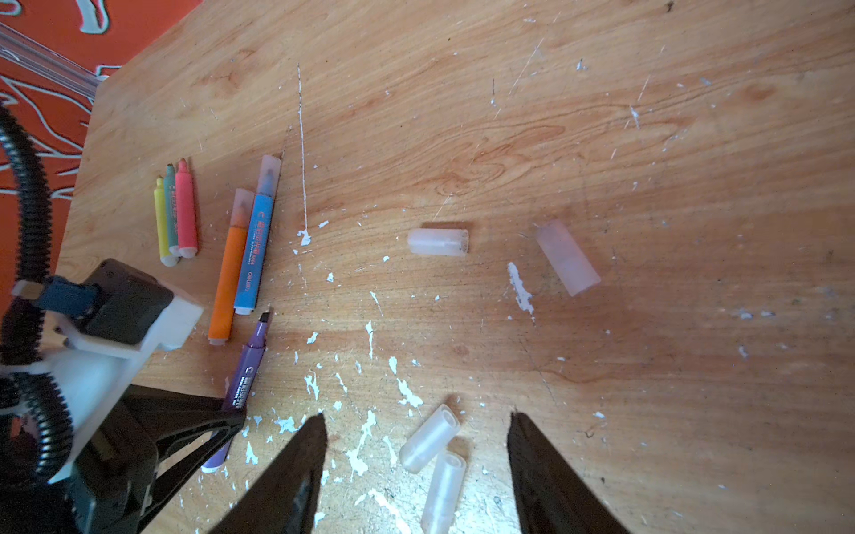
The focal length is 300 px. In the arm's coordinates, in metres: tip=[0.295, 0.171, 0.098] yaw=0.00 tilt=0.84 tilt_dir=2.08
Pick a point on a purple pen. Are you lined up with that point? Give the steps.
Purple pen: at (254, 349)
Spot straight below the gripper: (485, 389)
Error right in the image ≈ -0.185 m
Error up in the image ≈ 0.018 m
Image right, in the arm's axes = (cos(yaw), sin(yaw)) = (cos(0.00), sin(0.00)) = (1.000, 0.000)
Image up, in the arm's axes = (-sin(yaw), cos(yaw)) = (0.000, 1.000)
Move = error right × image right + error up × image up = -0.185 × (1.000, 0.000) + 0.018 × (0.000, 1.000) = (-0.185, 0.018) m
Goal = tip + move = (0.295, 0.171) + (-0.185, 0.018) = (0.110, 0.189) m
Distance to move = √((-0.185)² + 0.018²) = 0.186 m
Lined up (within 0.02 m)? 0.186 ≥ 0.02, so no
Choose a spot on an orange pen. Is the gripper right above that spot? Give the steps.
Orange pen: at (245, 197)
Spot straight below the gripper: (485, 389)
Error right in the image ≈ -0.218 m
Error up in the image ≈ 0.148 m
Image right, in the arm's axes = (cos(yaw), sin(yaw)) = (cos(0.00), sin(0.00)) = (1.000, 0.000)
Image up, in the arm's axes = (-sin(yaw), cos(yaw)) = (0.000, 1.000)
Move = error right × image right + error up × image up = -0.218 × (1.000, 0.000) + 0.148 × (0.000, 1.000) = (-0.218, 0.148) m
Goal = tip + move = (0.295, 0.171) + (-0.218, 0.148) = (0.077, 0.319) m
Distance to move = √((-0.218)² + 0.148²) = 0.263 m
Lined up (within 0.02 m)? 0.263 ≥ 0.02, so no
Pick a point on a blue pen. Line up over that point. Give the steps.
Blue pen: at (268, 179)
Spot straight below the gripper: (485, 389)
Error right in the image ≈ -0.185 m
Error up in the image ≈ 0.157 m
Image right, in the arm's axes = (cos(yaw), sin(yaw)) = (cos(0.00), sin(0.00)) = (1.000, 0.000)
Image up, in the arm's axes = (-sin(yaw), cos(yaw)) = (0.000, 1.000)
Move = error right × image right + error up × image up = -0.185 × (1.000, 0.000) + 0.157 × (0.000, 1.000) = (-0.185, 0.157) m
Goal = tip + move = (0.295, 0.171) + (-0.185, 0.157) = (0.110, 0.328) m
Distance to move = √((-0.185)² + 0.157²) = 0.243 m
Lined up before the move (within 0.02 m)? 0.243 ≥ 0.02, so no
